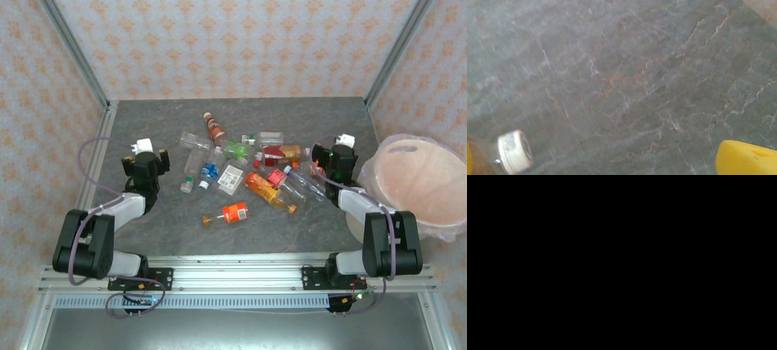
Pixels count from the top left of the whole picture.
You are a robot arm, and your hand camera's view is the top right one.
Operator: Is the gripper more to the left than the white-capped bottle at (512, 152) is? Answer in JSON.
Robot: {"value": false}
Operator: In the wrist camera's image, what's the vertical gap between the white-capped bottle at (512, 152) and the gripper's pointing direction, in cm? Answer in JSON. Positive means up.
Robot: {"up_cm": -6.8}
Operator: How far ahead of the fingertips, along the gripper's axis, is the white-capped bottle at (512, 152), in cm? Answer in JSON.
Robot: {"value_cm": 6.3}
